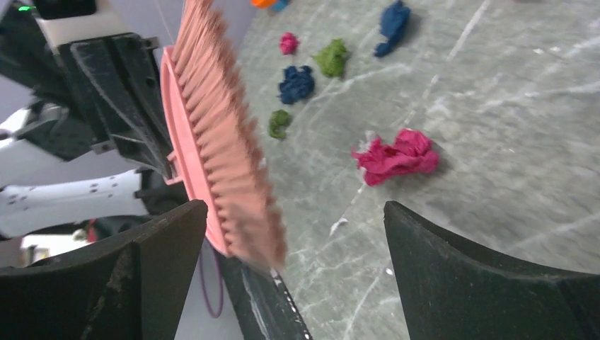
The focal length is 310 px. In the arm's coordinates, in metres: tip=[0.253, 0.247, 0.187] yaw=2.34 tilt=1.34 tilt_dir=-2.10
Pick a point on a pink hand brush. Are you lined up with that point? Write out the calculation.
Pink hand brush: at (215, 159)
Where the gripper would land if lowered vertically: (293, 207)
Offset right in the image: about -0.019 m
Offset up in the image: about 0.022 m
Image right, in the arm's axes = (cos(yaw), sin(yaw)) = (cos(2.34), sin(2.34)) = (-0.696, 0.718)
Image up, in the arm's axes = (-sin(yaw), cos(yaw)) = (-0.718, -0.696)
Move = offset right * image right + offset up * image up = -0.019 * (-0.696, 0.718) + 0.022 * (-0.718, -0.696) = (-0.003, -0.029) m
Target = tip + move = (0.253, 0.247) + (-0.003, -0.029) = (0.250, 0.218) m
Distance to move = sqrt((-0.003)^2 + (-0.029)^2) = 0.029 m
Lined up (within 0.02 m)? 0.029 >= 0.02, so no
